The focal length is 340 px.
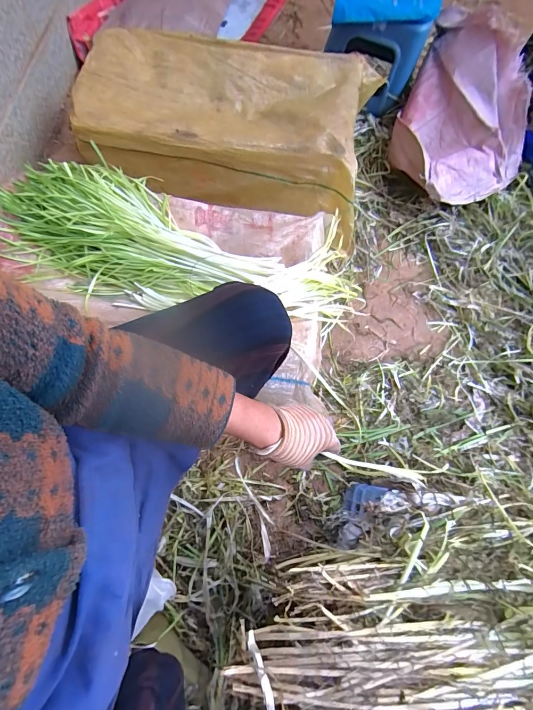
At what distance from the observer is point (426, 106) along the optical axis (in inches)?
42.05

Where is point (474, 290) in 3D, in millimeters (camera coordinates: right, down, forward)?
(564, -178, 989)

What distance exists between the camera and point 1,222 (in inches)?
23.11

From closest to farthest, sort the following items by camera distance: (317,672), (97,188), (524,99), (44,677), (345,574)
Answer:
(44,677) < (317,672) < (345,574) < (97,188) < (524,99)

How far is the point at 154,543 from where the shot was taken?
1.431ft

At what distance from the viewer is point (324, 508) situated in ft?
2.474

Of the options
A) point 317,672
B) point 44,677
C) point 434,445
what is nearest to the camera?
point 44,677

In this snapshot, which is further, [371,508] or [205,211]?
[205,211]

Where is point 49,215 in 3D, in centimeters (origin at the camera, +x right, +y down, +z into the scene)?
(-41.9, -26.8, 59.9)

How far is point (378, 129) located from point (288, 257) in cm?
73.6

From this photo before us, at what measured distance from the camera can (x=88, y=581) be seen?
295 mm

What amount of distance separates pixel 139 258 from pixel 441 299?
800 mm

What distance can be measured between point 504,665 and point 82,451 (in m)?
0.558

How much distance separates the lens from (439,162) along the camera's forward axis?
1.026m

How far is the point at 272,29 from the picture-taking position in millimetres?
1284

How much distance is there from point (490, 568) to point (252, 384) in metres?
0.409

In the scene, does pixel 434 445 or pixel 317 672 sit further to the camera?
pixel 434 445

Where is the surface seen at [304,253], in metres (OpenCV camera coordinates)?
(0.076, -0.219, 0.727)

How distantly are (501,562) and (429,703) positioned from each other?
19.9 centimetres

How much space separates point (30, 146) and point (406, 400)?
3.871 feet

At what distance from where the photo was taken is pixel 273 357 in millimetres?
423

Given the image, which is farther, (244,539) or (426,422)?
(426,422)

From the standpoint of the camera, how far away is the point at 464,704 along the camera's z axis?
0.414m
